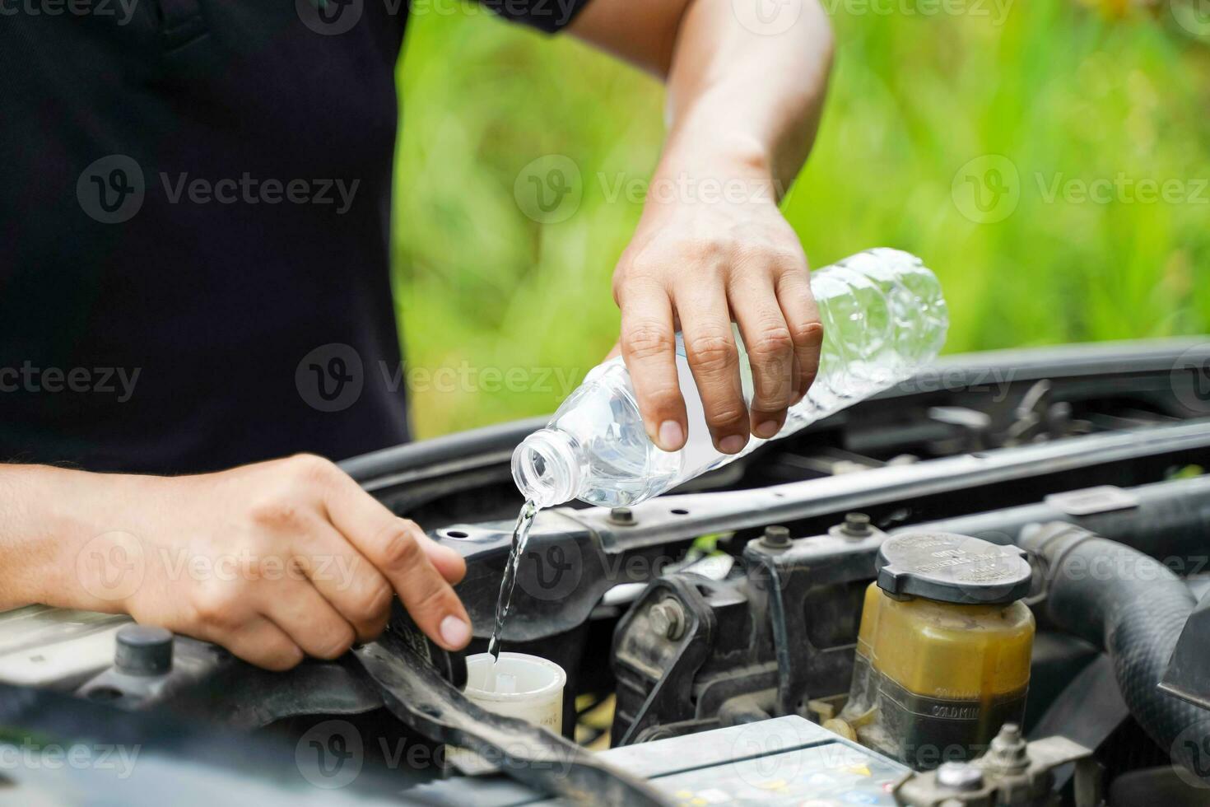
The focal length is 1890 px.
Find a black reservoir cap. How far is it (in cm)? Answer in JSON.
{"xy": [952, 569], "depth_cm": 71.8}
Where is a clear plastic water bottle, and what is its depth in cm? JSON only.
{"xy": [851, 368], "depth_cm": 104.7}
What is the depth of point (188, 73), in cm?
89.7
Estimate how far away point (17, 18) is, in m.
0.840
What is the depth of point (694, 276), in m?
0.756
